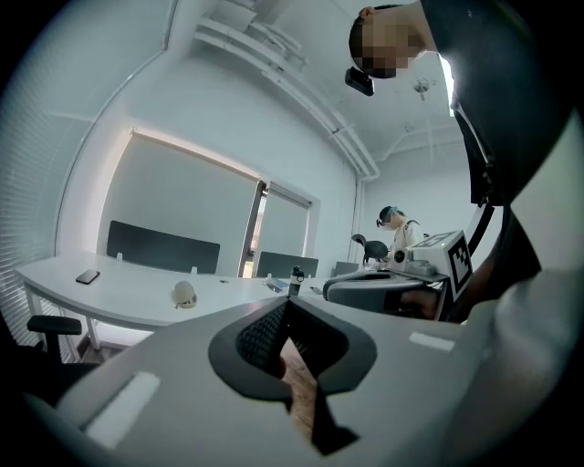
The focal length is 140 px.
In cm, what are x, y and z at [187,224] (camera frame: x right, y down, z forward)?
(-82.8, -5.1, 96.2)

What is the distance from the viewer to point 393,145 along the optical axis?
1.936 metres

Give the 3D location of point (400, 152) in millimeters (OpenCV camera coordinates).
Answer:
(2311, -1654, 2211)

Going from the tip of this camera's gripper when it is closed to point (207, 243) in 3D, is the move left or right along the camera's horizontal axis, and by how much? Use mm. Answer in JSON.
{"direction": "left", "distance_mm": 606}

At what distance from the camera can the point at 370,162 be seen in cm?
216.6

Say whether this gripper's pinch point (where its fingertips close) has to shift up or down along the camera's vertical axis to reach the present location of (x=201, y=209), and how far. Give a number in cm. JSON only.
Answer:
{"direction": "up", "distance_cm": 23.7}

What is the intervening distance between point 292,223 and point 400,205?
6.889 feet

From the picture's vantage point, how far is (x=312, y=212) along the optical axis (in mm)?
1893

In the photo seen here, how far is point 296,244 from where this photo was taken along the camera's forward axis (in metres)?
1.770

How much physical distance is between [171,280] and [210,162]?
0.991 meters

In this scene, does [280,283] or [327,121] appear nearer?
[280,283]

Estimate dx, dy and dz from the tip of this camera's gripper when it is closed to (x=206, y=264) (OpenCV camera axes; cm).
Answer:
(-62.1, 19.6, 79.9)

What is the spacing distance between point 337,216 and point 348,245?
0.669 metres

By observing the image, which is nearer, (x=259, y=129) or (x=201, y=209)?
(x=201, y=209)

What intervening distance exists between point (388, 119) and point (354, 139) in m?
0.902

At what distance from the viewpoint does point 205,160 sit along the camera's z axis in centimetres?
102.3

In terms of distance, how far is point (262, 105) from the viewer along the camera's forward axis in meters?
1.208

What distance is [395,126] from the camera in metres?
1.748

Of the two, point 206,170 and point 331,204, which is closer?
point 206,170

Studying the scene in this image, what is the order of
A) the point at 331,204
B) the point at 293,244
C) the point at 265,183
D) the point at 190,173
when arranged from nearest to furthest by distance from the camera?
1. the point at 190,173
2. the point at 265,183
3. the point at 293,244
4. the point at 331,204

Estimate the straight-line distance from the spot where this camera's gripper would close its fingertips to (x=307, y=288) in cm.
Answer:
115.8

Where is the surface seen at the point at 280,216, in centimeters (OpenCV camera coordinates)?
(-11.3, -17.2, 160.6)

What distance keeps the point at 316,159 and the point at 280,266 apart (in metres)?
1.507

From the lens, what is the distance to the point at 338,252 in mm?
2211

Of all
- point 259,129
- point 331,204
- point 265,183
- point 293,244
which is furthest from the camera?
point 331,204

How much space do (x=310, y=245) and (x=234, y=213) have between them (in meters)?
1.033

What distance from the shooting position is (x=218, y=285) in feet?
2.647
